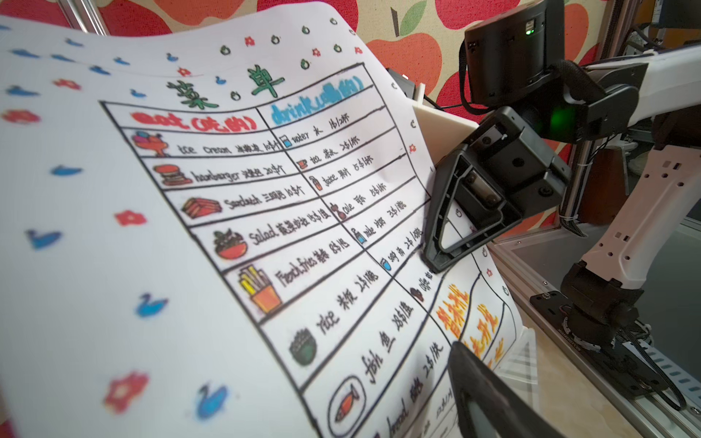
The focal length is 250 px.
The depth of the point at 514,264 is 65.3 centimetres.
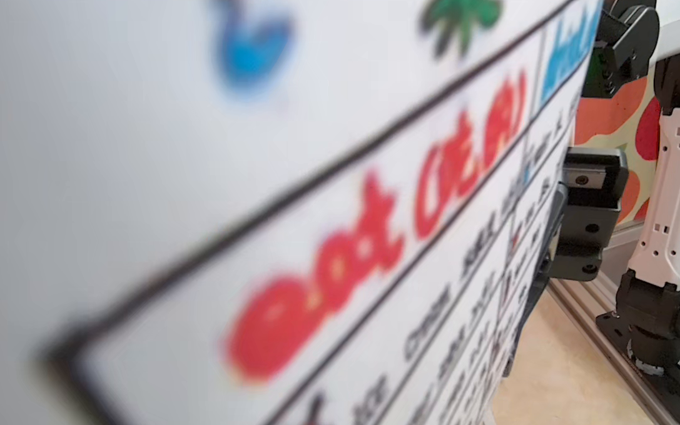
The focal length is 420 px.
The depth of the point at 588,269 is 17.6 centimetres.
